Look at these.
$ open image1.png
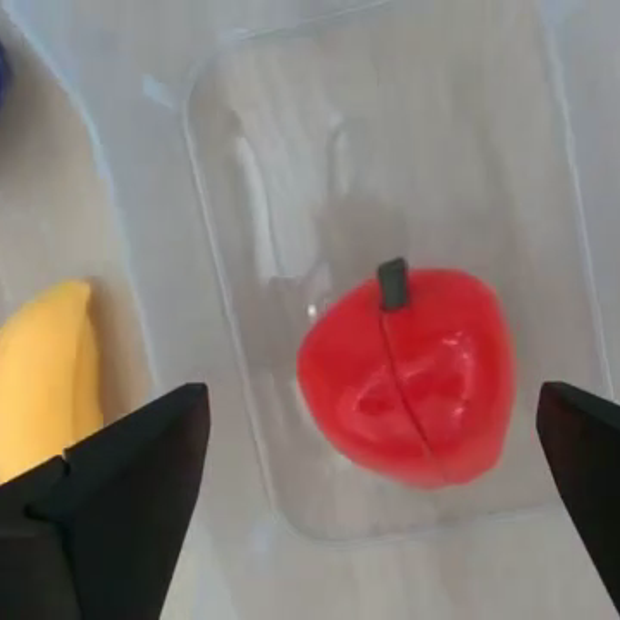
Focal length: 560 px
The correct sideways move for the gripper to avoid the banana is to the right.
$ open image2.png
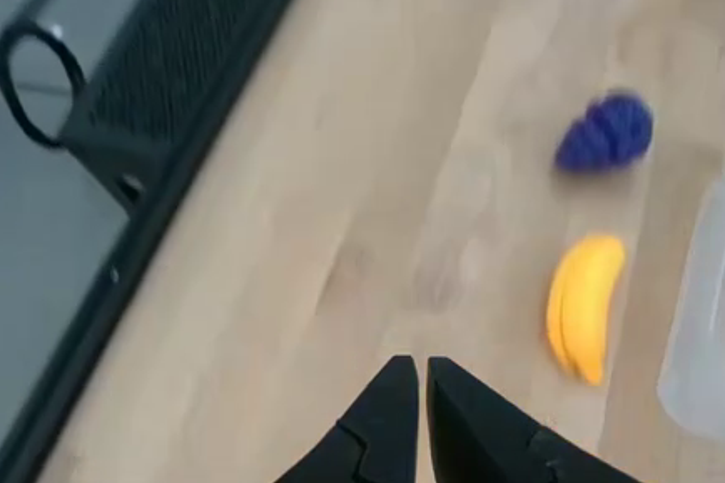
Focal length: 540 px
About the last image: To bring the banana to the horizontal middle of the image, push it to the left.
